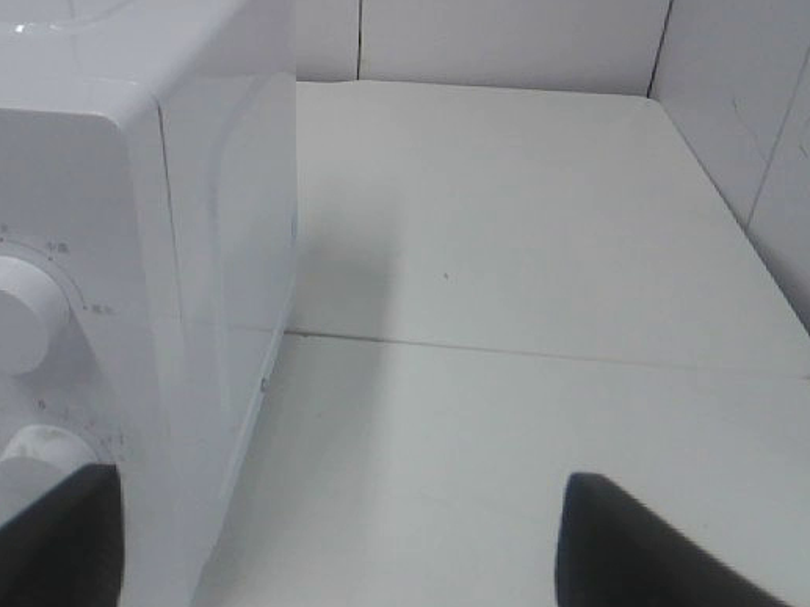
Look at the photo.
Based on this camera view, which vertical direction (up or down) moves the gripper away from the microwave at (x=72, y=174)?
Down
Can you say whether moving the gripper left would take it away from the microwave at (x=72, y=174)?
No
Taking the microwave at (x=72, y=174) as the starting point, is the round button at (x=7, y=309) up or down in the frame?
Down
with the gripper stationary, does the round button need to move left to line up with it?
No
